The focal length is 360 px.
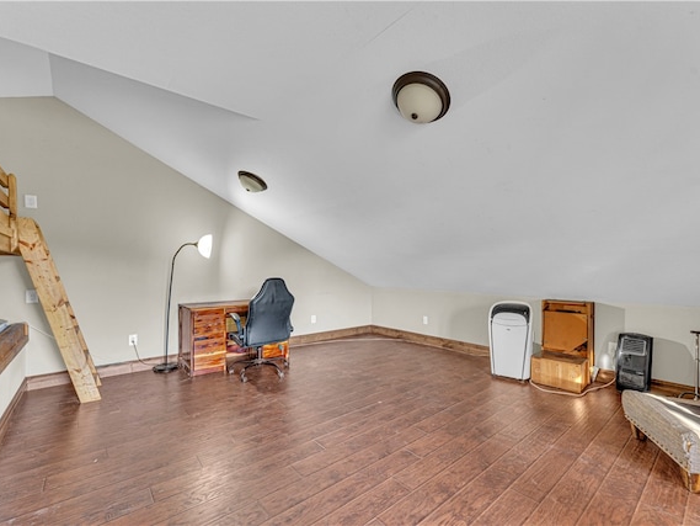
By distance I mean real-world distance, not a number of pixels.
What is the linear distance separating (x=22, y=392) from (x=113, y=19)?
343cm

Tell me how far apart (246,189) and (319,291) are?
215 cm

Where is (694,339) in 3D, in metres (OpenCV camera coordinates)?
(3.05, 0.68, 3.04)

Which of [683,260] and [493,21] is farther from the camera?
[683,260]

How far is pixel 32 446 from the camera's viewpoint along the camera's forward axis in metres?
2.45

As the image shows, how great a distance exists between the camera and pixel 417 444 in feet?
7.83

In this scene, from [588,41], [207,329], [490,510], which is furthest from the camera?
[207,329]

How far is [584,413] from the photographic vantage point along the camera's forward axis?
111 inches

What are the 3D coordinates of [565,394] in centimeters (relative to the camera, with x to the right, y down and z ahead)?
(201, 123, 325)

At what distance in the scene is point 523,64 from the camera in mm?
1567

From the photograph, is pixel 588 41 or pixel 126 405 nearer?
pixel 588 41

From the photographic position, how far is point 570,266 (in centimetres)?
309

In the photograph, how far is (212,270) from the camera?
4.59 m

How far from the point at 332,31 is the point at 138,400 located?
10.8 ft

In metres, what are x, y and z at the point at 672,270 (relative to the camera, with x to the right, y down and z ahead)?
(2.51, 0.06, 2.67)

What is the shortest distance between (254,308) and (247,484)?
1867 millimetres

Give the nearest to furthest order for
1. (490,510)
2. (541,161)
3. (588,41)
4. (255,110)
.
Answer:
(588,41)
(490,510)
(541,161)
(255,110)

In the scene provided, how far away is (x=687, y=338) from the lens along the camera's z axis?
3081 millimetres

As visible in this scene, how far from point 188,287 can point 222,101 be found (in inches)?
105

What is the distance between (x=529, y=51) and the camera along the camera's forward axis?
1.50m

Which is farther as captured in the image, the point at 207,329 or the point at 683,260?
the point at 207,329

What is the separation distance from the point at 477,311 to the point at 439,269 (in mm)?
949

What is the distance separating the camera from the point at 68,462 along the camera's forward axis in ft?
7.41
